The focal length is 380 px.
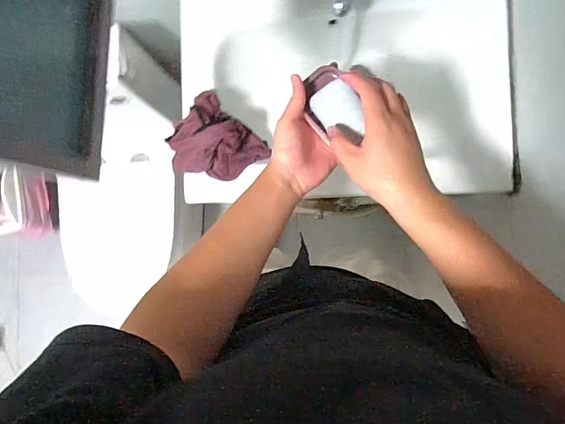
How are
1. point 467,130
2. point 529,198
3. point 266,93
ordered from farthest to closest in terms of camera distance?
1. point 266,93
2. point 467,130
3. point 529,198

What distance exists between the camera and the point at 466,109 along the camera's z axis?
0.74m

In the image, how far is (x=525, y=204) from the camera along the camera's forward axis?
67.6cm

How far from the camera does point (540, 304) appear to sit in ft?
1.19

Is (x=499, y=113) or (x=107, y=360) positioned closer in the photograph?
(x=107, y=360)

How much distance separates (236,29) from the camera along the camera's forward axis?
2.489 feet

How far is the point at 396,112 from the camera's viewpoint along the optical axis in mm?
441

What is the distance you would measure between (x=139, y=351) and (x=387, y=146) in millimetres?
318

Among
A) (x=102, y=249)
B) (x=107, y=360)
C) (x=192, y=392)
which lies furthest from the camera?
(x=102, y=249)

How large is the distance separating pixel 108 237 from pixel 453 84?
3.311 feet

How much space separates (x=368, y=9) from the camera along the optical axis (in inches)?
29.49

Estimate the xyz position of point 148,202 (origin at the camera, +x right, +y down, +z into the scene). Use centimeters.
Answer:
(-42.0, -2.9, 117.0)

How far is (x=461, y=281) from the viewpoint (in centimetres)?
39.8

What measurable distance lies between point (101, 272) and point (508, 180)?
1094mm

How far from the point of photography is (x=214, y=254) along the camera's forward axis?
0.41m

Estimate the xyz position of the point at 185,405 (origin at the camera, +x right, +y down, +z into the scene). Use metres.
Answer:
(-0.080, 0.158, 0.308)

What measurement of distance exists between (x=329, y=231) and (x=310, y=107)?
0.57 metres

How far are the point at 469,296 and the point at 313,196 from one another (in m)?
0.39

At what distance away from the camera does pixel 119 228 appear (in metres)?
1.17

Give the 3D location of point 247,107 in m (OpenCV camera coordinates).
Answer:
(-0.080, -0.236, 0.862)

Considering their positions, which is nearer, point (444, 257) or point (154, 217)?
point (444, 257)

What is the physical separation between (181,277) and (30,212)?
3.978 feet
